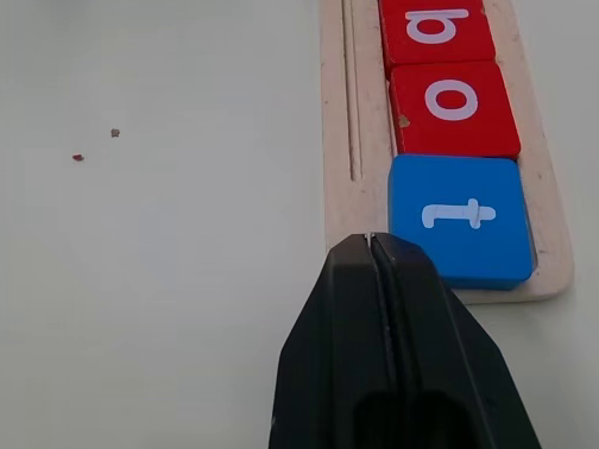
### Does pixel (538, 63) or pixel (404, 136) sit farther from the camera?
Pixel (538, 63), it's more distant.

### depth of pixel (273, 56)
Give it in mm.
It's 157 mm away.

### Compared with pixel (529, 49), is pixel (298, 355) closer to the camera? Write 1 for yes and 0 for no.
1

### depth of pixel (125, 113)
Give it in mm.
About 153 mm from the camera.

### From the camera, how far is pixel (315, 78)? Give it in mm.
Pixel (315, 78) sits about 153 mm away.

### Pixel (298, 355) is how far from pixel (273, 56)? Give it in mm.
Close to 117 mm.

